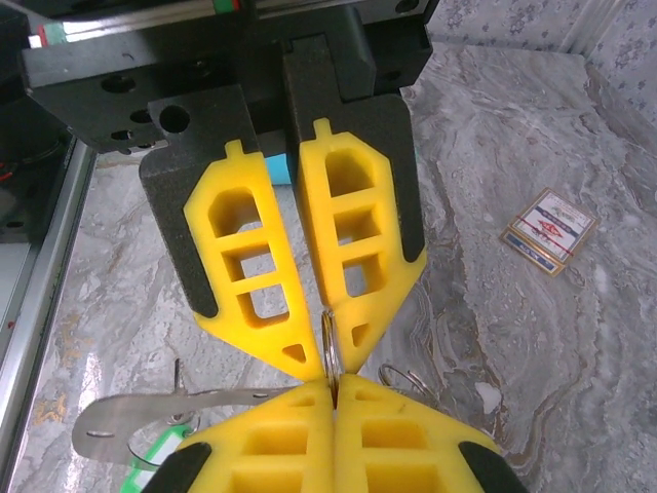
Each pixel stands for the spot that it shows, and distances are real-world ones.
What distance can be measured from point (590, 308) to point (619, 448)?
114 mm

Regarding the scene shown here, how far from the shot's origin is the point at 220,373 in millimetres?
262

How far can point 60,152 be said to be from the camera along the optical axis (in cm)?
34.4

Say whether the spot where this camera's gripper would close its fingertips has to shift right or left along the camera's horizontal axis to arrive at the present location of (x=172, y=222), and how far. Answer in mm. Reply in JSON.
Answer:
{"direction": "left", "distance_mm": 35}

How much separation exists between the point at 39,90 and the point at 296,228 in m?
0.268

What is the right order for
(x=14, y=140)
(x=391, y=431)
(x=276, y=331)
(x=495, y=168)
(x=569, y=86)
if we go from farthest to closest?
(x=569, y=86) → (x=495, y=168) → (x=14, y=140) → (x=276, y=331) → (x=391, y=431)

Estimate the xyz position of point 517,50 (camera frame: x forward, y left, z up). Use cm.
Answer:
(64.6, -30.6, 31.9)

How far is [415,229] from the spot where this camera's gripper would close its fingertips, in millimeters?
45

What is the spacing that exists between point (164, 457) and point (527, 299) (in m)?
0.295

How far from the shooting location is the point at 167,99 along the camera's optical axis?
0.088m

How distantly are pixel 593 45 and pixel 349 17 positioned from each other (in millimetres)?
798

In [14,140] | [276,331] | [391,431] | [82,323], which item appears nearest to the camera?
[391,431]

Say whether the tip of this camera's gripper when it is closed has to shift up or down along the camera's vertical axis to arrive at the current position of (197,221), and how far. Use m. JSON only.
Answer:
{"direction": "up", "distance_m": 0.041}

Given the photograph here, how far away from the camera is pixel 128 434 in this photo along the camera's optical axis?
227 millimetres

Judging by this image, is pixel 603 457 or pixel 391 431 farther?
pixel 603 457

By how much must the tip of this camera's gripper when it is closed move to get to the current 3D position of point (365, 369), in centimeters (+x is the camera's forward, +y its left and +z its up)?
(18.7, -2.4, -5.0)

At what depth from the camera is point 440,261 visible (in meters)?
0.350

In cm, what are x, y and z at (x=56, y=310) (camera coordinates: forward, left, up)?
(27.1, 18.6, -4.3)

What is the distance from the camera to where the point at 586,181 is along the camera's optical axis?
1.497 feet

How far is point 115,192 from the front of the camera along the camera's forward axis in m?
0.340

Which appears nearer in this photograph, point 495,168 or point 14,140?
point 14,140

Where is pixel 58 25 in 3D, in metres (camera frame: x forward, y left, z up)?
(0.081, 0.056, 0.045)

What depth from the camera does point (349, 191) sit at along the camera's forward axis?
0.104 m

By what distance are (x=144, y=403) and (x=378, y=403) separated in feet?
0.701

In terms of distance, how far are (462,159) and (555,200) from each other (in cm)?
10.4

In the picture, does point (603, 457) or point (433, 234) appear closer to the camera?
point (603, 457)

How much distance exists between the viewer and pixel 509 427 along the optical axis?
0.887 feet
